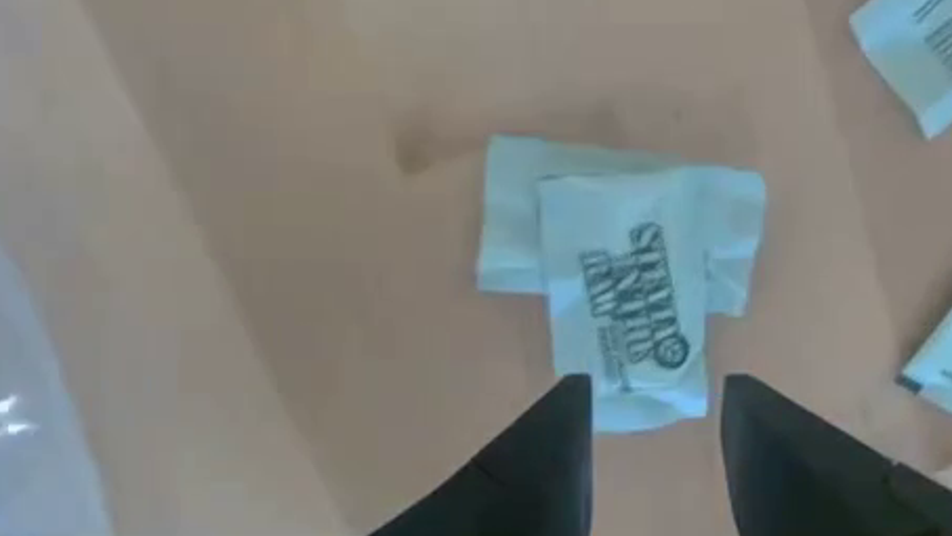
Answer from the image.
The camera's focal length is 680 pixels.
For my lab report, what is the width of the white packet at [625, 268]?
a: 5.4 centimeters
b: 3.4 centimeters
b

Give the true size of the white packet at [625, 268] along its longest axis.
a: 2.8 centimeters
b: 5.7 centimeters
c: 11.6 centimeters
b

How far is the white packet at [625, 268] from where the picture was taken?
a: 20.9 centimeters
b: 14.6 centimeters
c: 10.2 centimeters
d: 7.1 centimeters
b

